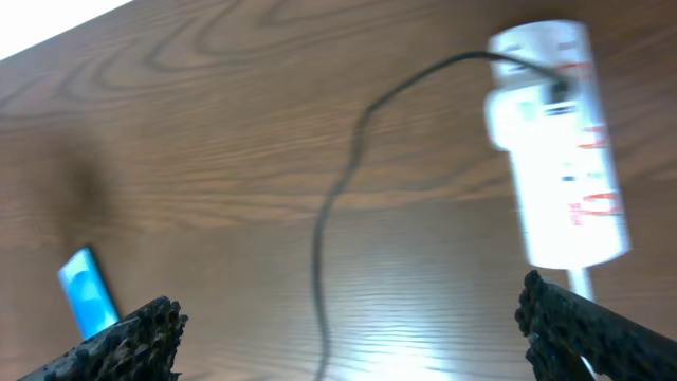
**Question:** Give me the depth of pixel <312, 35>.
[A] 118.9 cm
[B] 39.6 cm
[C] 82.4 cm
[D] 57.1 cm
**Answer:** [B] 39.6 cm

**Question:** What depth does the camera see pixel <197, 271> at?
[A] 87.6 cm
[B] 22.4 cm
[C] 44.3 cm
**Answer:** [C] 44.3 cm

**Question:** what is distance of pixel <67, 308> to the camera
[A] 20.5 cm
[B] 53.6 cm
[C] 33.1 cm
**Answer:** [B] 53.6 cm

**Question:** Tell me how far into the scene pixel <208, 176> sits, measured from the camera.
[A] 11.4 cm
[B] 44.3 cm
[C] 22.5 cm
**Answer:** [B] 44.3 cm

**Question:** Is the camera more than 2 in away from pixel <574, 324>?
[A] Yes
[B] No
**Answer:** [A] Yes

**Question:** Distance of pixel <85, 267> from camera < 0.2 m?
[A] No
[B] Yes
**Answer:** [A] No

